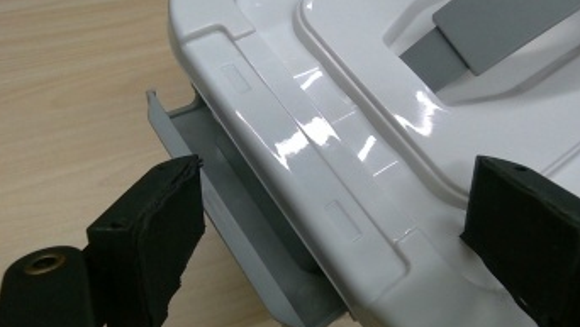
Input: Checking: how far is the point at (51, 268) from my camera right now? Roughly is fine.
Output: 62 mm
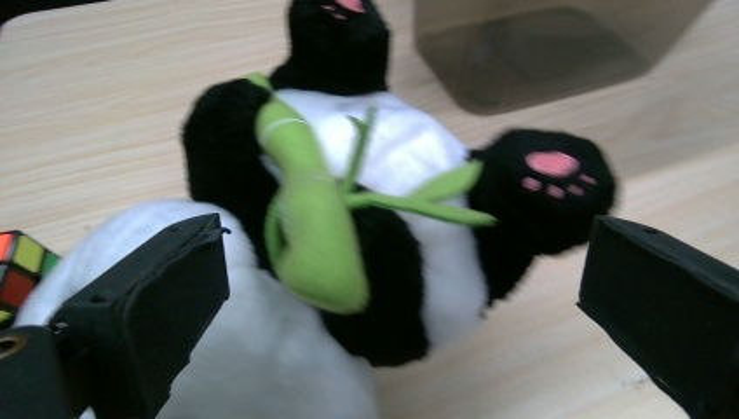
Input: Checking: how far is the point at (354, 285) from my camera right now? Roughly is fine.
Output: 89 mm
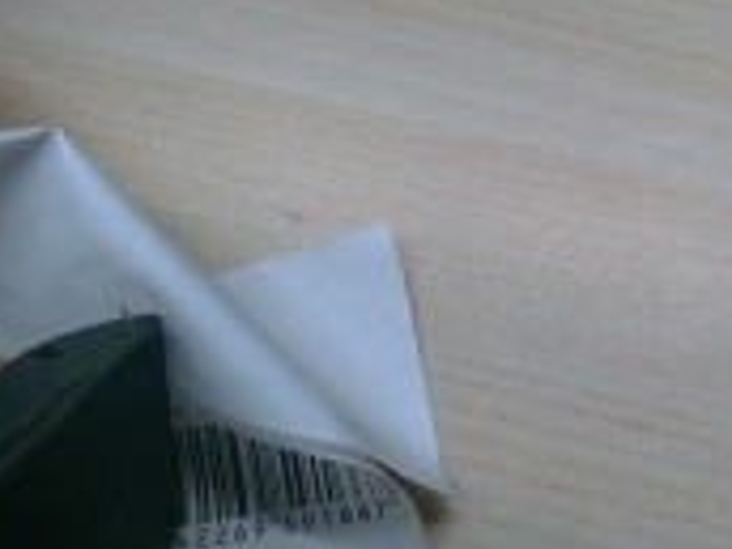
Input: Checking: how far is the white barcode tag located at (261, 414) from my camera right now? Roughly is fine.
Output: 88 mm
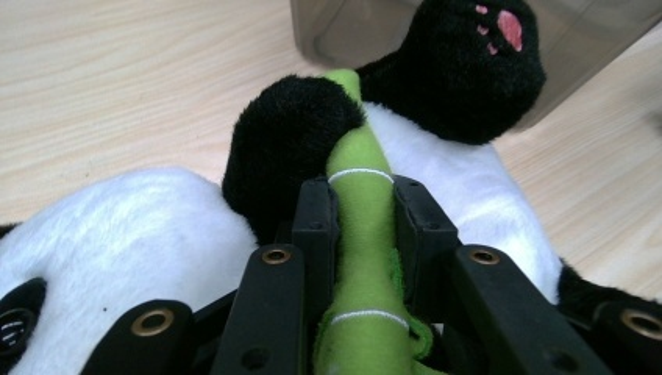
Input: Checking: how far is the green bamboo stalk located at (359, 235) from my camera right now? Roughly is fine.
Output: 90 mm
